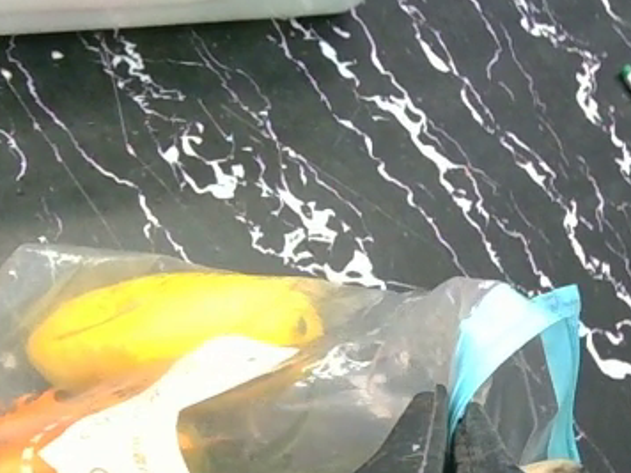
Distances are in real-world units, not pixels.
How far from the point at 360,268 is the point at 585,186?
18.9 centimetres

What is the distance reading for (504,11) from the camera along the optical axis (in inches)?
22.10

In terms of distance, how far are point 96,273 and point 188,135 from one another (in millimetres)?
96

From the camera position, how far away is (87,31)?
1.434ft

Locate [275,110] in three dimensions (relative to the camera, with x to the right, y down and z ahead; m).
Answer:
(-0.020, -0.070, 0.453)

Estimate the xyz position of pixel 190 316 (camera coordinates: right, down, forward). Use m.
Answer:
(-0.044, 0.029, 0.289)

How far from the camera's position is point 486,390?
0.460 ft

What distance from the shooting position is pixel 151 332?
0.291 meters

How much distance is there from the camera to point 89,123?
16.23 inches

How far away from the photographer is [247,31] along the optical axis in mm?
472

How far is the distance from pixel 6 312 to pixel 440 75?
29.9 centimetres

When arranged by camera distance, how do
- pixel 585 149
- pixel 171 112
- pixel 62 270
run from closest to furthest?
pixel 62 270 → pixel 171 112 → pixel 585 149

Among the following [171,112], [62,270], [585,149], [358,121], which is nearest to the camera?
[62,270]

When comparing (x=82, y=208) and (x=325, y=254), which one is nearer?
(x=82, y=208)

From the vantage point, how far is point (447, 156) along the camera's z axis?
1.573 ft

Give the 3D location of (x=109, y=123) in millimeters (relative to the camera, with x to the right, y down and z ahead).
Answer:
(-100, -55, 416)

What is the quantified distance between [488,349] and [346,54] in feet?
1.231

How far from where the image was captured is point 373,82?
48.7cm

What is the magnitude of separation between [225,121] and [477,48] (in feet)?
0.647

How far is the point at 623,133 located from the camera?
1.799 feet

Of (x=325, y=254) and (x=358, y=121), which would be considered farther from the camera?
(x=358, y=121)

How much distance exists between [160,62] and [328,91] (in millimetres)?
94
